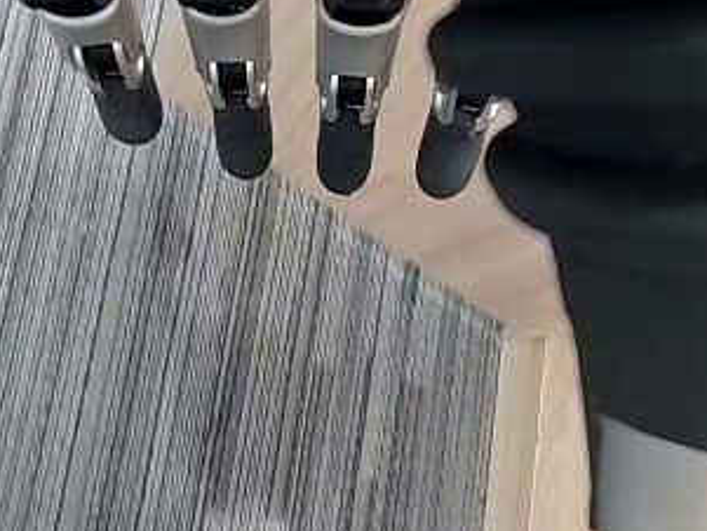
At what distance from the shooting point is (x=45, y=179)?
0.586 meters

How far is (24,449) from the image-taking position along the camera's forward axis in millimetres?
531

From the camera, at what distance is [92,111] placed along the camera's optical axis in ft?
2.024

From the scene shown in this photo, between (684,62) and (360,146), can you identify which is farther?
(360,146)

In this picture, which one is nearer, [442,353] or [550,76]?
[550,76]

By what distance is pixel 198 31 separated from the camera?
5.93 inches

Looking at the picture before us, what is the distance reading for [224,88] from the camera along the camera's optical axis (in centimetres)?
16.9

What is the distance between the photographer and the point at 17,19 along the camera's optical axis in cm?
60.4

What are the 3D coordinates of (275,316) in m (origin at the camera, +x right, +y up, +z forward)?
(-0.070, -0.045, 0.656)

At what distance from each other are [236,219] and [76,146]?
14.5 centimetres

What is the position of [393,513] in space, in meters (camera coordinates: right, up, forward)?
(0.038, -0.231, 0.671)

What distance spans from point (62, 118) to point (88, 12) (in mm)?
518

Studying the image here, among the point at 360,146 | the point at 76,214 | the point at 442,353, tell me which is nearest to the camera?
the point at 360,146

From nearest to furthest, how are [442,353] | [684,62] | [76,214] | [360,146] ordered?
[684,62] → [360,146] → [76,214] → [442,353]

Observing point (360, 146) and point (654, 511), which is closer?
point (654, 511)

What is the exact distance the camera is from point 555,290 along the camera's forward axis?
0.630 metres

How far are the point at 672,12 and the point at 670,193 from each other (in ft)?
0.039

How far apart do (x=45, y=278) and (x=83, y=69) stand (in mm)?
461

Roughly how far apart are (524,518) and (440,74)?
0.669 metres

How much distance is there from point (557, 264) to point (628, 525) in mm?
27

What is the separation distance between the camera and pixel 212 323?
2.052 ft

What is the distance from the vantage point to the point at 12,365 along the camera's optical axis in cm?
54.2

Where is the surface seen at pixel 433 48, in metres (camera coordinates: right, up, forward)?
(0.007, 0.019, 0.069)
